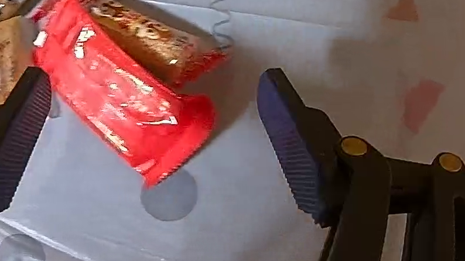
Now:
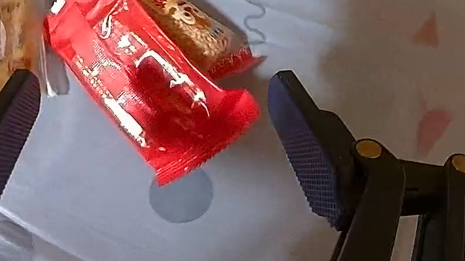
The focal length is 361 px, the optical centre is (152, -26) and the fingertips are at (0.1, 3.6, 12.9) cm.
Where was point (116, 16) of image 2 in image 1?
[86, 42]
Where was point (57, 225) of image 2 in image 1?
[62, 232]
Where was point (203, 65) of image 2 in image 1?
[167, 75]
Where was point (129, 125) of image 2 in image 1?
[112, 137]
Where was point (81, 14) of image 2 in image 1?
[59, 45]
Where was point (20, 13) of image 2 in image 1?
[10, 51]
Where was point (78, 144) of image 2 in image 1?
[71, 158]
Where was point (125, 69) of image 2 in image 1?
[100, 89]
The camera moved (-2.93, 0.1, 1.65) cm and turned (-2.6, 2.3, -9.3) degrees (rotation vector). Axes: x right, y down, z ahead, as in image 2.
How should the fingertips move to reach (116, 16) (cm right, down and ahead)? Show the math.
In image 1: (86, 42)
Lens distortion: small
With the camera's turn undone = (86, 42) rotated by (2.6, -2.3, 9.3) degrees = (63, 13)
Parallax in x = 63 - 116 = -53 px
Pixels from centre = 63 - 152 = -89 px
Depth = (focal length * move right - pixels from centre * move ahead) / parallax = (361 * (-2.93) - (-89) * 1.65) / (-53) = (-1057.73 - (-146.85)) / (-53) = -910.88 / (-53) = 17.2 cm
Right of the camera = (x - centre x) * depth / focal length = (116 - 152) * 17.2 / 361 = -1.7 cm
Down from the camera = (y - centre y) * depth / focal length = (16 - (-26)) * 17.2 / 361 = 2.0 cm
From the fingertips = (right, down, depth) - fingertips = (-1.7, 2.0, 17.2) - (0.1, 3.6, 12.9) = (-1.8, -1.6, 4.3) cm
If I closed now, would that point be between the fingertips? no
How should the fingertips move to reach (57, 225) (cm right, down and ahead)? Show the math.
In image 1: (62, 232)
Lens distortion: too large to triangulate
Estimated depth ~ 13.8 cm
Right of the camera ~ -4.6 cm
Down from the camera ~ 12.1 cm
From the fingertips = (right, down, depth) - fingertips = (-4.6, 12.1, 13.8) - (0.1, 3.6, 12.9) = (-4.7, 8.5, 0.9) cm
If I closed now, would that point be between the fingertips? no
